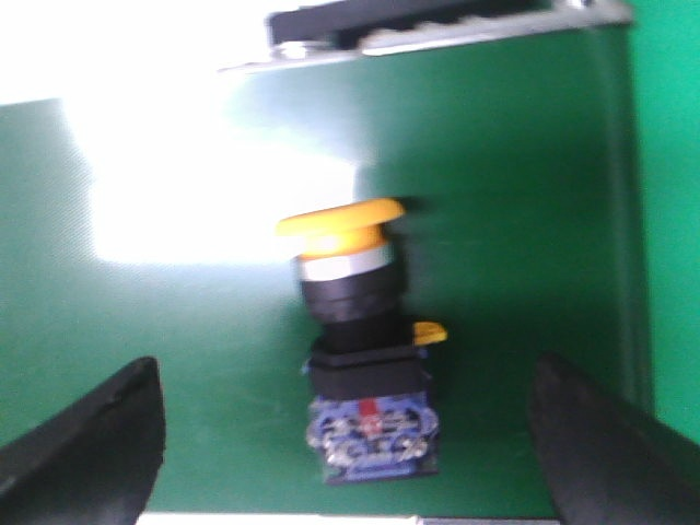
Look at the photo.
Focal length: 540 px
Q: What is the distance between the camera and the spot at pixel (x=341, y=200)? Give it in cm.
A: 17.2 centimetres
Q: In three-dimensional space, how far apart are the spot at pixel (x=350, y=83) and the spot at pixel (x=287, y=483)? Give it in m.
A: 0.134 metres
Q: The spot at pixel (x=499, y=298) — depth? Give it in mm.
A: 170 millimetres
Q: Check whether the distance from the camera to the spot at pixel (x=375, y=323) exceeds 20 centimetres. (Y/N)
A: N
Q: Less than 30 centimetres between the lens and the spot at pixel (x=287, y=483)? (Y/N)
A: Y
